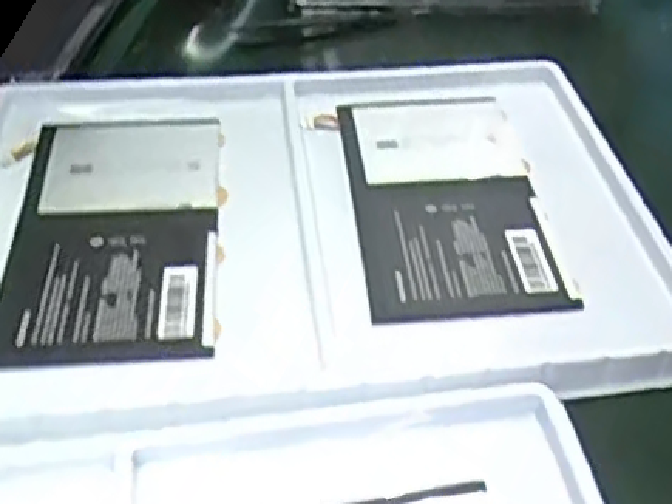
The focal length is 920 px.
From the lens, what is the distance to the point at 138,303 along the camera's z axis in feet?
1.27

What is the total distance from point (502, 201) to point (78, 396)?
0.21 m

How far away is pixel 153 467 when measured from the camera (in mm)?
323

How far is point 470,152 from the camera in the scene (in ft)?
1.54

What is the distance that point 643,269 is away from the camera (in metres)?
0.41

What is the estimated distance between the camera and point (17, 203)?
1.444ft

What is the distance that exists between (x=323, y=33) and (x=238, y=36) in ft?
0.23

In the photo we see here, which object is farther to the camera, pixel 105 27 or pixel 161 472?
pixel 105 27

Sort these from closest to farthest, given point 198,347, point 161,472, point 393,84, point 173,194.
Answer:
point 161,472 < point 198,347 < point 173,194 < point 393,84

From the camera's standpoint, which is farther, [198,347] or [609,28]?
[609,28]

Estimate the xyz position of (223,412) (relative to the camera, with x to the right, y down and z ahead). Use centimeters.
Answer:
(-4.1, 5.8, 33.6)

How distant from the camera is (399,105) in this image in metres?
0.51

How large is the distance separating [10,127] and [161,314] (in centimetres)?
16.7

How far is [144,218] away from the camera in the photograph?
432 mm

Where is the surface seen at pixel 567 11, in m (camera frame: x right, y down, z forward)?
(0.151, -0.157, 0.595)

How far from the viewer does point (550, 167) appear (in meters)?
0.49

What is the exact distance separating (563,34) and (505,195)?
8.07 inches

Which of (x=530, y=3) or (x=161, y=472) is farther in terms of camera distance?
(x=530, y=3)

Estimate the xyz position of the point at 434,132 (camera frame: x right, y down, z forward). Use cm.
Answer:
(5.2, -6.3, 48.5)

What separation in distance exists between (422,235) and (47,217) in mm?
174

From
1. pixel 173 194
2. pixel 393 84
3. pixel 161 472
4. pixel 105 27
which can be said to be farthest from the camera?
pixel 105 27

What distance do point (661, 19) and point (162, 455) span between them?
41.8cm

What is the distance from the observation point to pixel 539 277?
0.40m
